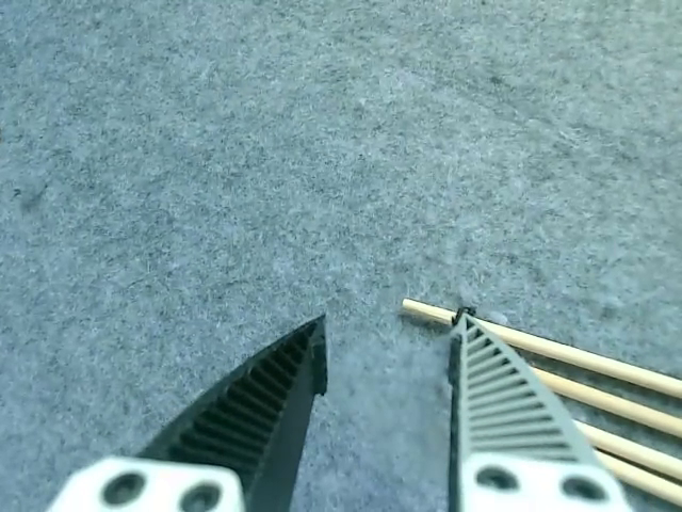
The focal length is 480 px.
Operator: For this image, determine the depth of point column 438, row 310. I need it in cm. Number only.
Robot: 18.2
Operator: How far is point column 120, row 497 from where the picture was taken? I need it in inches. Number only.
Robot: 2.9
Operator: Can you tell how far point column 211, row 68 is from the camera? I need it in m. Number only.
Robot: 0.252
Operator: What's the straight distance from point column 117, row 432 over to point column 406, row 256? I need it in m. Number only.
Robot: 0.133
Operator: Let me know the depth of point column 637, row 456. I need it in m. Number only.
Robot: 0.155
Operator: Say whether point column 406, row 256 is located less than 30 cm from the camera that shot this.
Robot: Yes
